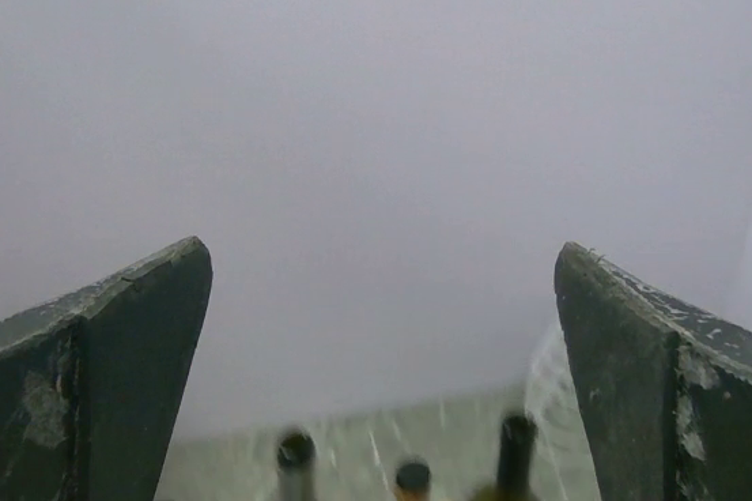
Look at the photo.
measured fingertip distance to the small dark bottle located at (414, 474): 38.0 cm
